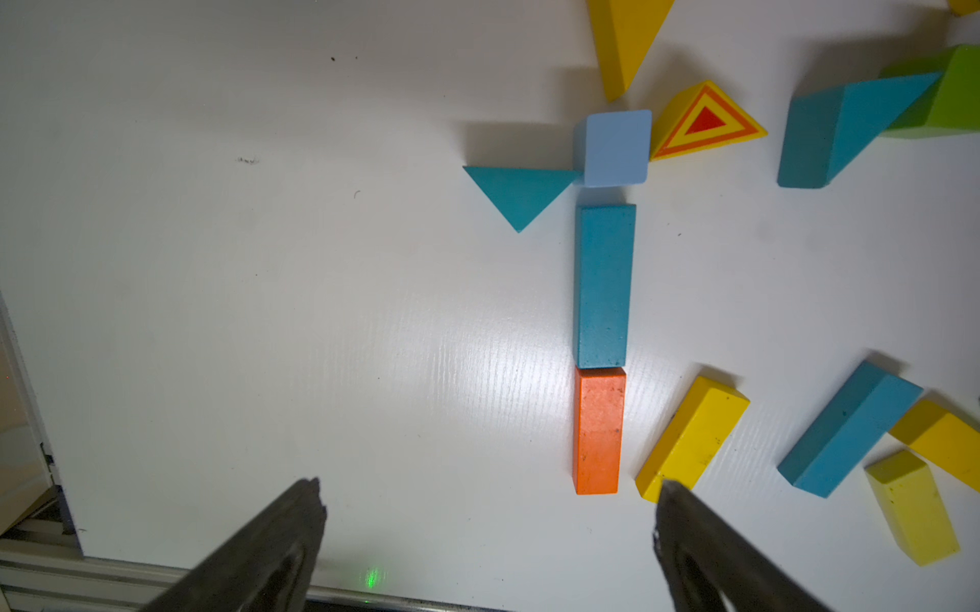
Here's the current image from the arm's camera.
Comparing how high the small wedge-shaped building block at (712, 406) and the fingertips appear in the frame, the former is higher.
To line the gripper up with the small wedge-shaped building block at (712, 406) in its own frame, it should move 142 mm right and 64 mm down.
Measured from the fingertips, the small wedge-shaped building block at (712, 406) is 187 mm away.
